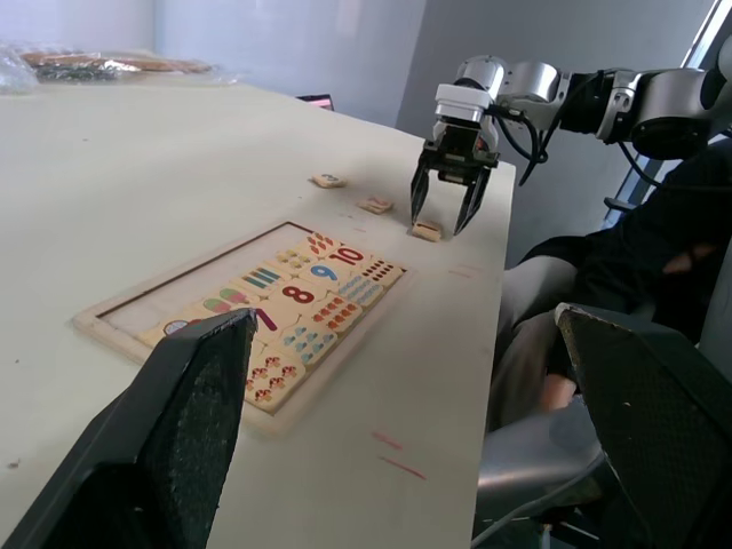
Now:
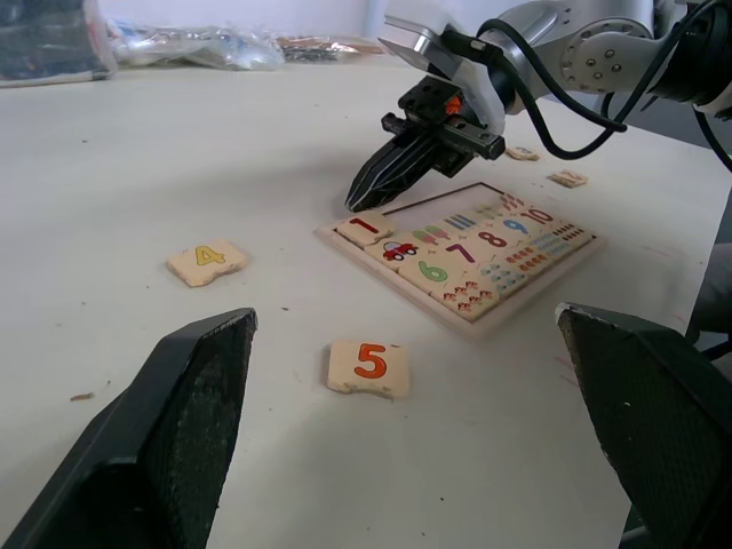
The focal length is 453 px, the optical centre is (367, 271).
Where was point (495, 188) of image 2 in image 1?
[304, 226]
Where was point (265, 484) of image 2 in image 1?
out of view
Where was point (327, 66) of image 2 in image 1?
[103, 88]
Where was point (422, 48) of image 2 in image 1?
moved
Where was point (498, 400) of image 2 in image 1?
[309, 521]
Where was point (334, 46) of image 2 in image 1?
[109, 64]
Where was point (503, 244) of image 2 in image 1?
[310, 298]
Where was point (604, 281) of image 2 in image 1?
[416, 322]
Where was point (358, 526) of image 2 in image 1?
out of view
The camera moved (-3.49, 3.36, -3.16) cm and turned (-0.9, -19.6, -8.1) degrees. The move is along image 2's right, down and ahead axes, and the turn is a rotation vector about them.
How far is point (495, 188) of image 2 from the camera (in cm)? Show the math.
Match in image 1: (304, 226)
Lens distortion: small
Without the rotation = (304, 226) rotated by (0.9, 19.6, 8.1) degrees = (468, 221)
Shift in y = 221 - 188 = 33 px
Pixels from centre = 221 - 271 = -50 px
Depth = (focal length × move down - pixels from centre × move ahead) / shift = (453 × 3.36 - (-50) × (-3.16)) / 33 = (1522.08 - 158) / 33 = 1364.08 / 33 = 41.3 cm
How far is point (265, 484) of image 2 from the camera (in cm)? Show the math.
Match in image 1: out of view, so can't triangulate
Depth by eye ≈ 15.2 cm
